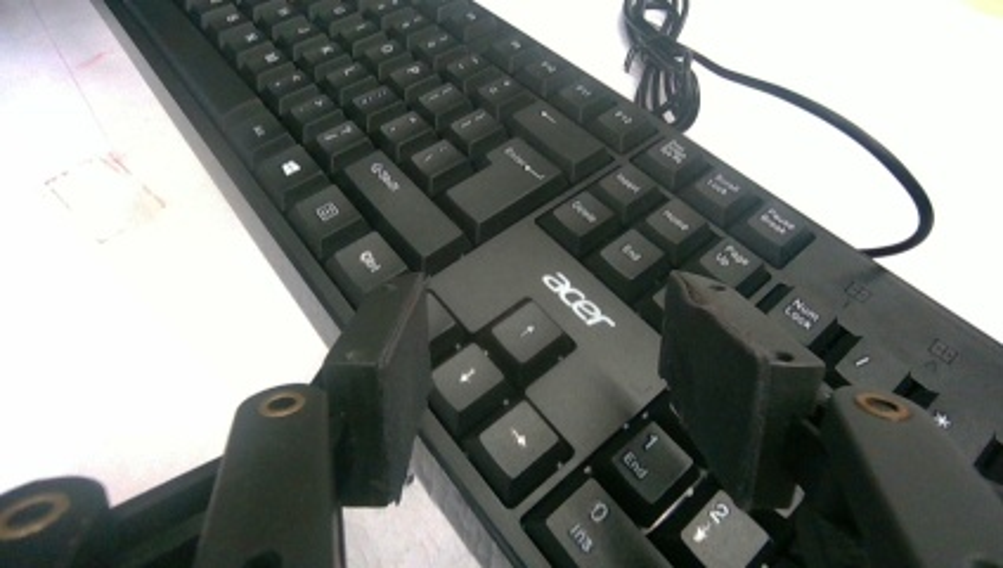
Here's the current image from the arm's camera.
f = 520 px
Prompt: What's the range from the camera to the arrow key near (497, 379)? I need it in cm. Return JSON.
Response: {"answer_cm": 12.1}

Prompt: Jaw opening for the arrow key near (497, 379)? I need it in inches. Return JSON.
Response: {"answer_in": 0.6}

